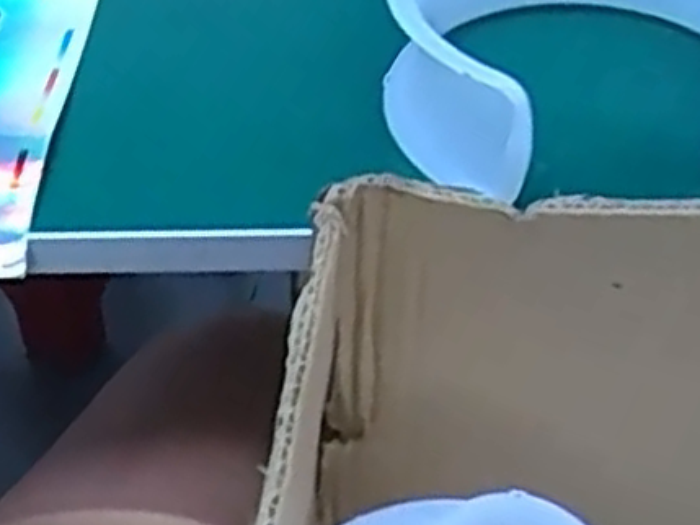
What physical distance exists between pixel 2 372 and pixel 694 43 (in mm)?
1064

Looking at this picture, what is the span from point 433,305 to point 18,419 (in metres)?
1.041

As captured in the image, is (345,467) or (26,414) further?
(26,414)

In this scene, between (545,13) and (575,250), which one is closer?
(575,250)

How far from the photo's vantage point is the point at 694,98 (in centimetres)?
46.6

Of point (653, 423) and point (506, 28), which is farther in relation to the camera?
point (506, 28)

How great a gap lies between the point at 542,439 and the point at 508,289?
8.9 cm

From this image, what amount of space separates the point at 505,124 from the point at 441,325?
0.074 m

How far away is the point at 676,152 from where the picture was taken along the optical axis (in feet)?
1.655

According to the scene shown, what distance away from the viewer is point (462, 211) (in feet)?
1.054

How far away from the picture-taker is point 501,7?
44.0 centimetres

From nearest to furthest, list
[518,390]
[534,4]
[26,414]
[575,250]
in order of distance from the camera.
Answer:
1. [575,250]
2. [518,390]
3. [534,4]
4. [26,414]

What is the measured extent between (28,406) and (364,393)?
997 millimetres

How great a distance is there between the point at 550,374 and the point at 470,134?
8.8 cm

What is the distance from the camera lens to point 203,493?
1.551 feet

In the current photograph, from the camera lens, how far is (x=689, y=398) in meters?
0.394

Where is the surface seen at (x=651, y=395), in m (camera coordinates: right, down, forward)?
(0.106, 0.047, 0.392)

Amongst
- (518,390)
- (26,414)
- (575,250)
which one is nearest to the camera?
(575,250)

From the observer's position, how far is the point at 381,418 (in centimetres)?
40.7

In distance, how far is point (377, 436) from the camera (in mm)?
412

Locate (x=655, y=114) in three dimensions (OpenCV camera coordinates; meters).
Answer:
(0.135, -0.065, 0.487)

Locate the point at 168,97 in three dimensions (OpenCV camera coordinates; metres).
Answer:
(-0.099, -0.091, 0.594)

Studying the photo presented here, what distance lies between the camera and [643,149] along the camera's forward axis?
0.510 metres
